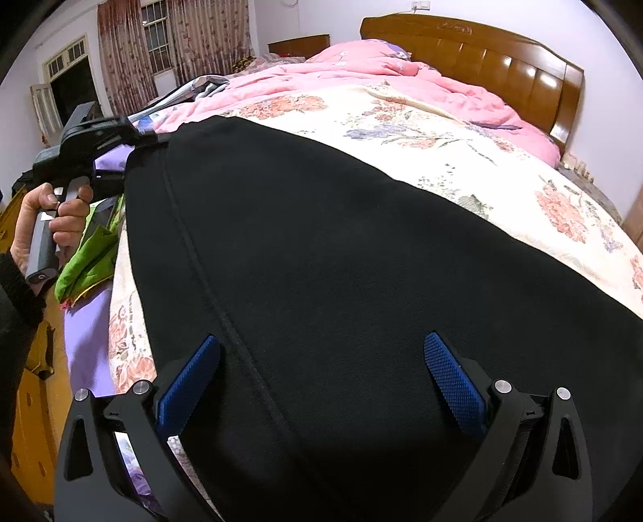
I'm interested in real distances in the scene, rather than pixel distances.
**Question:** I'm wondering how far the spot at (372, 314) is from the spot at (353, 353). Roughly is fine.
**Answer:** 23 mm

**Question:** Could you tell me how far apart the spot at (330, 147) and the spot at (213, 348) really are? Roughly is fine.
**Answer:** 213 mm

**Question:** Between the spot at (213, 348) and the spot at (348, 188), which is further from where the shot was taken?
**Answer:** the spot at (348, 188)

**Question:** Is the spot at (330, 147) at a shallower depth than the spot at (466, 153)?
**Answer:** yes

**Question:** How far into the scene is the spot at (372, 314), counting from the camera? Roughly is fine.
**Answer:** 125 mm

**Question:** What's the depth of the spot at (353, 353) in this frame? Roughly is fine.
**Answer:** 113 mm

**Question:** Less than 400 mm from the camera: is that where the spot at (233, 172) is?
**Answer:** yes

